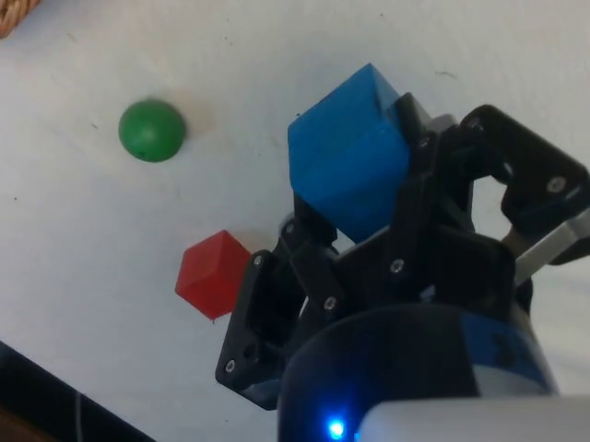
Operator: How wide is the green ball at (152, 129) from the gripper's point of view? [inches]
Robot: Probably around 1.7 inches.
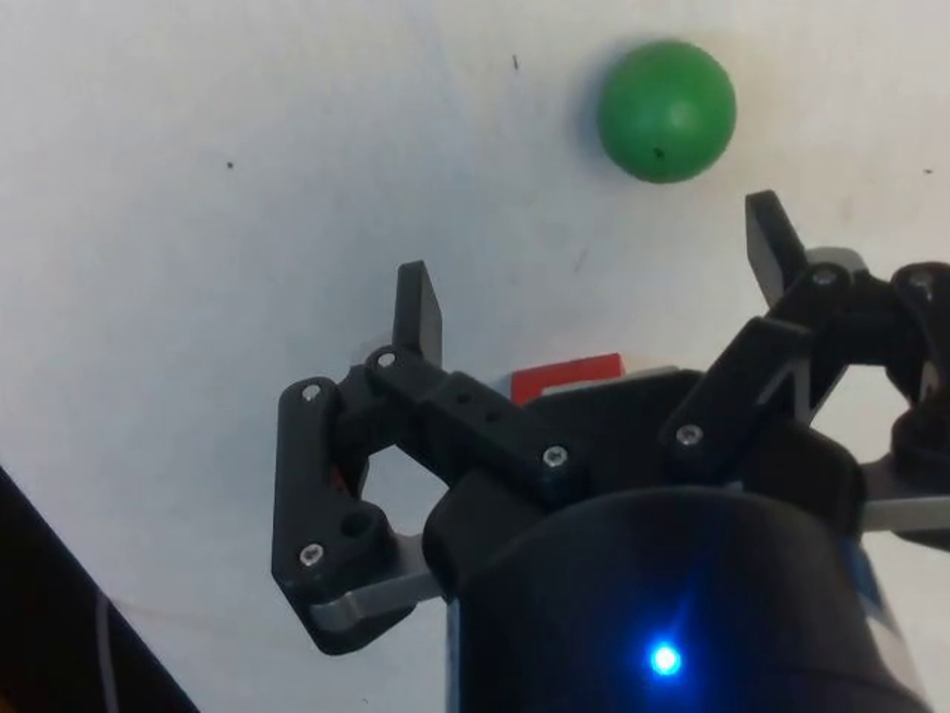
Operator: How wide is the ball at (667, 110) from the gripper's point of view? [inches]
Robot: Probably around 1.7 inches.
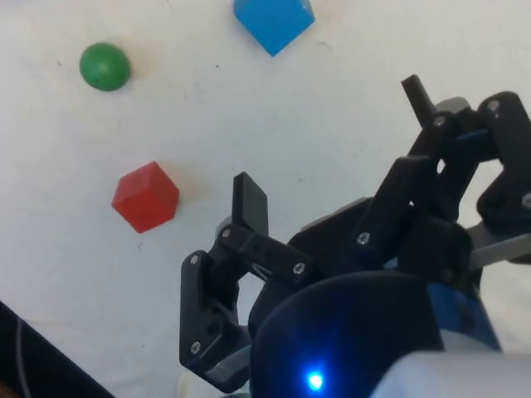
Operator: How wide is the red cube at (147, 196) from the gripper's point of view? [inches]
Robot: Probably around 2.7 inches.
